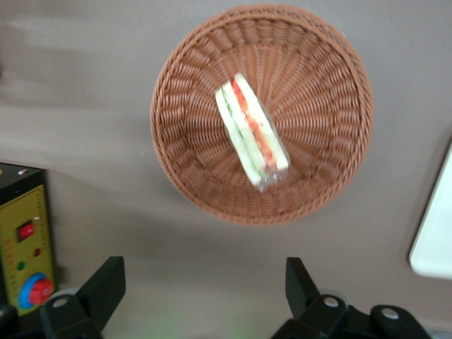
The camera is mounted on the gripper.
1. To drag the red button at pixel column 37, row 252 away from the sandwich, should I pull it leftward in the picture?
yes
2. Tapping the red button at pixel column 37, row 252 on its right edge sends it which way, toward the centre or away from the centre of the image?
away from the centre
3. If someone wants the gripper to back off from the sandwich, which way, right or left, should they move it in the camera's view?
left
